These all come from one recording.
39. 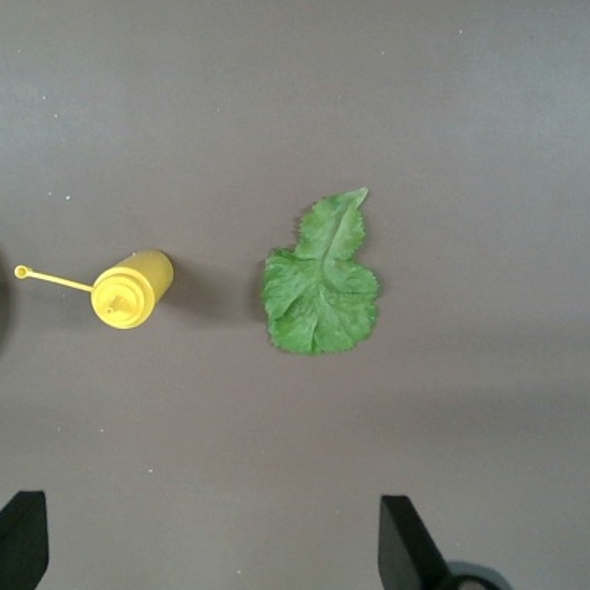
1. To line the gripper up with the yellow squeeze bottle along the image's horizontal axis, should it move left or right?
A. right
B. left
B
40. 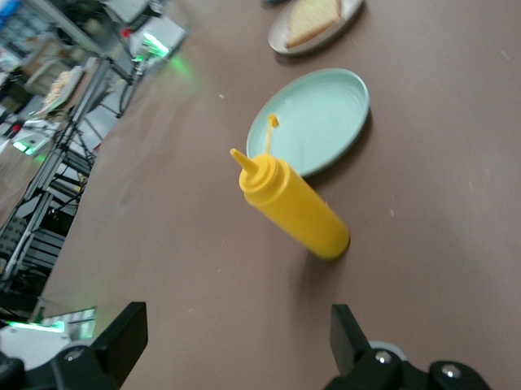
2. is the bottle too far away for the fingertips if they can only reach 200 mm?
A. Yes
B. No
B
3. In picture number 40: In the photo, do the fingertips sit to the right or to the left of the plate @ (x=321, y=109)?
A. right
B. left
B
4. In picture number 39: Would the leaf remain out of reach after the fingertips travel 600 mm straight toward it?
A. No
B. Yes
A
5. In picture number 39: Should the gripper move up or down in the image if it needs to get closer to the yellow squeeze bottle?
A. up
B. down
A
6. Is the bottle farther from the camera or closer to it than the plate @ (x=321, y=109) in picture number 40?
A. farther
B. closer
B
